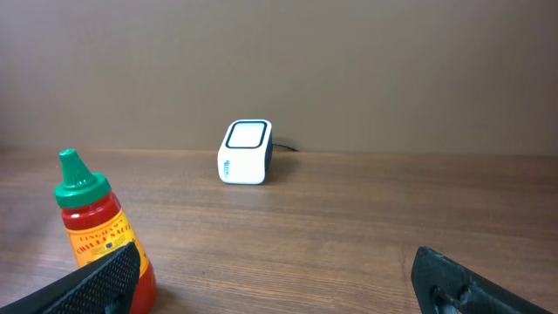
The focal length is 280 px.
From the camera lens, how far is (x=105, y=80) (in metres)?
0.677

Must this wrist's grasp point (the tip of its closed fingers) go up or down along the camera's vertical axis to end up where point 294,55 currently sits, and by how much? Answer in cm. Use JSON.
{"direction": "up", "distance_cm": 23.6}

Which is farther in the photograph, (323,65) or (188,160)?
(188,160)

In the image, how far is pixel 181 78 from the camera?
2.082ft

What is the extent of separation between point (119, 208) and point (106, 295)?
0.653ft

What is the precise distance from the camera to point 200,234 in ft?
1.327

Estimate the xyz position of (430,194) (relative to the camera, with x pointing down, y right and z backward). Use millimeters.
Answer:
(63, 248, -454)

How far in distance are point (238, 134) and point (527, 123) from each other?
0.551 meters

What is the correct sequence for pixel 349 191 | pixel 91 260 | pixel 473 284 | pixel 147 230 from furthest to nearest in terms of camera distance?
pixel 349 191 → pixel 147 230 → pixel 91 260 → pixel 473 284

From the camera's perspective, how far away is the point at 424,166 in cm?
54.5

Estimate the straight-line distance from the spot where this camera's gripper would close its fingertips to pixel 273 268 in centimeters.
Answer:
26.4

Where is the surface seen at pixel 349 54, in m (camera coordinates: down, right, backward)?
(-0.196, 0.140, -0.544)

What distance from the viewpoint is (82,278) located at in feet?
0.225

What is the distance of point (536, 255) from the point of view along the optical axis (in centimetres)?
32.8

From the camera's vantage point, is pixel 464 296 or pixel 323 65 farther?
pixel 323 65

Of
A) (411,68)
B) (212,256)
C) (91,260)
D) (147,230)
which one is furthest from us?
(411,68)

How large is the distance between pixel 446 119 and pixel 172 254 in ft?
1.803

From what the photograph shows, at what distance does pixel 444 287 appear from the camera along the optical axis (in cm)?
7.7

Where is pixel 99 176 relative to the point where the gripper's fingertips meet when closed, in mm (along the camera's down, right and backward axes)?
(-17, -152, -147)

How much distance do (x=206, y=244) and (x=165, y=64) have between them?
434 mm

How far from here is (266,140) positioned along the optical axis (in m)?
0.532

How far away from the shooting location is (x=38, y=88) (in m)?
0.727

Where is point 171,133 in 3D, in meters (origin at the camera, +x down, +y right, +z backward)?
(-0.055, -0.261, -0.703)

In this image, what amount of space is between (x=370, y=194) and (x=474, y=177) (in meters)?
0.195

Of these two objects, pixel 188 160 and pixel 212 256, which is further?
pixel 188 160

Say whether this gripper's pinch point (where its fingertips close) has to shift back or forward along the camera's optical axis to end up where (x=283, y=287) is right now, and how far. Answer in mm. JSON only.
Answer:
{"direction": "forward", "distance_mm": 217}

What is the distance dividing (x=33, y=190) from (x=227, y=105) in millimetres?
431
